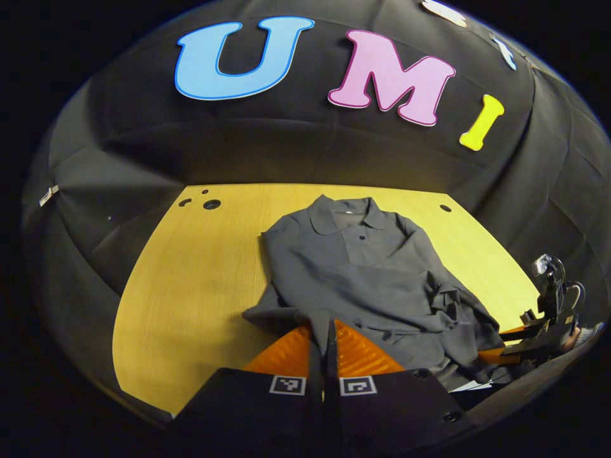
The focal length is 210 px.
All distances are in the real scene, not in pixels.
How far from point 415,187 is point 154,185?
0.931m

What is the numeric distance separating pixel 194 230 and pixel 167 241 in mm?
79

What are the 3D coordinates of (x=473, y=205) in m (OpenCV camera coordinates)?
(0.814, -0.136, 0.743)

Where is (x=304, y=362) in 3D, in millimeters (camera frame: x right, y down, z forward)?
(-2, 79, 85)

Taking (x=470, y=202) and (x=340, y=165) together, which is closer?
(x=340, y=165)

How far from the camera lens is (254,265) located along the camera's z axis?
0.385m

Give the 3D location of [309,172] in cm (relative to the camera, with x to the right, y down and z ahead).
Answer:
(1.1, -20.0, 60.7)

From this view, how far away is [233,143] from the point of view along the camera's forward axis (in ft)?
1.589

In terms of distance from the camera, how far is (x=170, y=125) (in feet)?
1.266

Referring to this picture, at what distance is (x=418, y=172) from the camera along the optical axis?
613 mm

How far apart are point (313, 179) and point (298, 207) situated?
0.134 m

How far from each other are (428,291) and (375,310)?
0.130m

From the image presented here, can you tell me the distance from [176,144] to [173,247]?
32.5cm

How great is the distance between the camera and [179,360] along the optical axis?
7.93 inches

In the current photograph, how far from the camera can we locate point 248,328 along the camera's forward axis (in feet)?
0.901

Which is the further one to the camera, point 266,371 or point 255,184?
point 255,184

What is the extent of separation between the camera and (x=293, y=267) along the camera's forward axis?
335 millimetres

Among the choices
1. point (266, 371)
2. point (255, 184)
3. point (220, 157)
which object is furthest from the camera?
point (255, 184)

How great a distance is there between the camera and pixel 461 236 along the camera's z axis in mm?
532

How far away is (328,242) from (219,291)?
27.2 centimetres

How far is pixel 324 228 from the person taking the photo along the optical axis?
20.18 inches

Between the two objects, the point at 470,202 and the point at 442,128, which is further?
the point at 470,202

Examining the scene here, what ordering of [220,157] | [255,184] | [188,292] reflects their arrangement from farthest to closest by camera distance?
1. [255,184]
2. [220,157]
3. [188,292]
